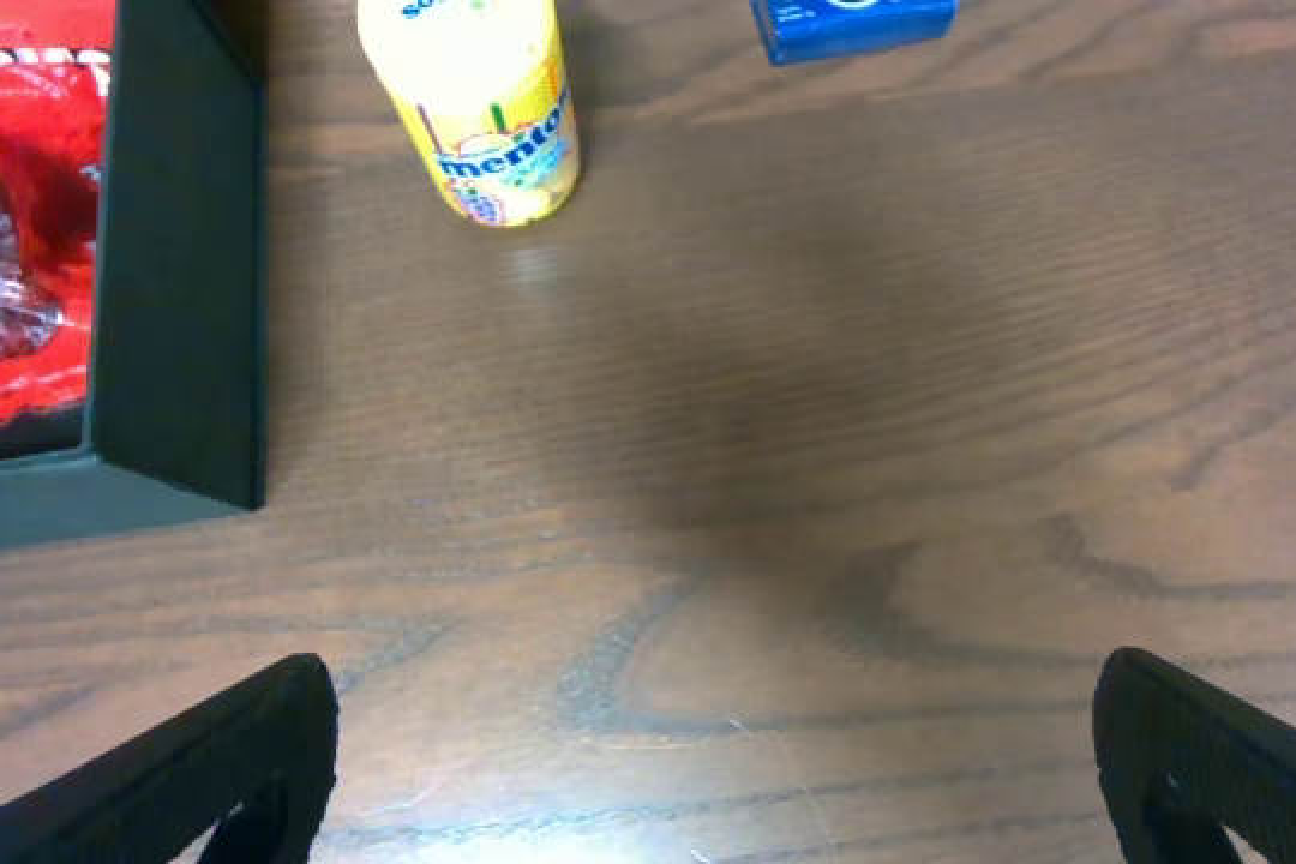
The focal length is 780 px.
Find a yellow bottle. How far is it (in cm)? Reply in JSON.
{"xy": [466, 63], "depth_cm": 21.9}
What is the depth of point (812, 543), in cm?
26.8
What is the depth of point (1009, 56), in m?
0.328
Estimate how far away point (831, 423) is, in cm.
28.0
